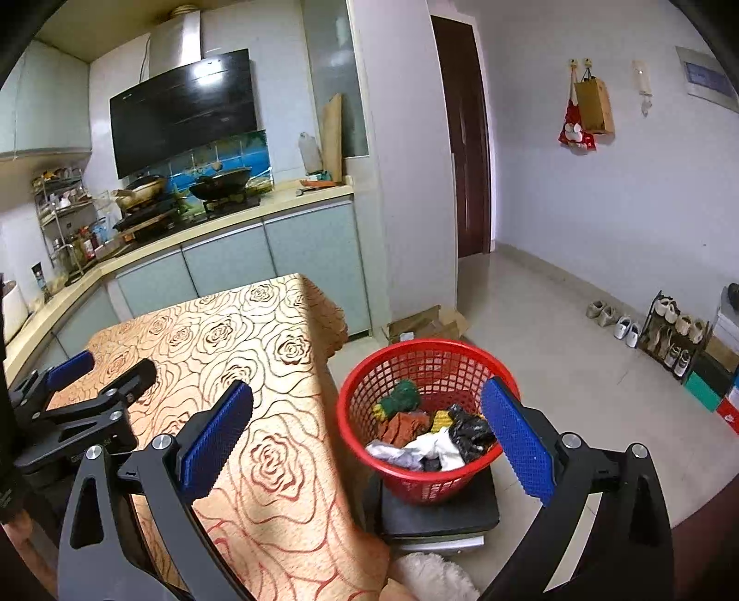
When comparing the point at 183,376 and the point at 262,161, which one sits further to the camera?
the point at 262,161

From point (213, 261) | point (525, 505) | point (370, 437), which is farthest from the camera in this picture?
point (213, 261)

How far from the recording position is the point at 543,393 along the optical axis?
989 mm

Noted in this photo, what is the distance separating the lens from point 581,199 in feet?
4.38

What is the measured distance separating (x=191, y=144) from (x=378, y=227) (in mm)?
1123

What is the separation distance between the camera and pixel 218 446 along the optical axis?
0.08 m

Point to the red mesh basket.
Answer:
[365,384]

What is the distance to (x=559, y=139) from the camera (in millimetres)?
1260

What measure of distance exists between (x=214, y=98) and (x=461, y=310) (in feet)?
5.98

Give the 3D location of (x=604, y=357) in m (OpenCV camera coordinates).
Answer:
(1.193, 0.271, 1.040)

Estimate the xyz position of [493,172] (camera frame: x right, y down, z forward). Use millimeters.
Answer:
(1027, -1063, 1973)

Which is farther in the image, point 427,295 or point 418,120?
point 427,295

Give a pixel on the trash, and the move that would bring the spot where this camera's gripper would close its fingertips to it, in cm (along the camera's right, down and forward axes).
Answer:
(430, 435), offset (7.3, 11.8, 17.4)

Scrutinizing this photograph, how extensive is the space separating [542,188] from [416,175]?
1.34 m

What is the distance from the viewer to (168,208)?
108.2cm

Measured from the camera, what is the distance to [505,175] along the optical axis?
1.89 metres

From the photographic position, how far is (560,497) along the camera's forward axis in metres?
0.04

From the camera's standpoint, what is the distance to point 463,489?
0.34 meters

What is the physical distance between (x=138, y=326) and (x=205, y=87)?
1.29 metres

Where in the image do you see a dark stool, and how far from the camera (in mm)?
(439,513), 318 mm
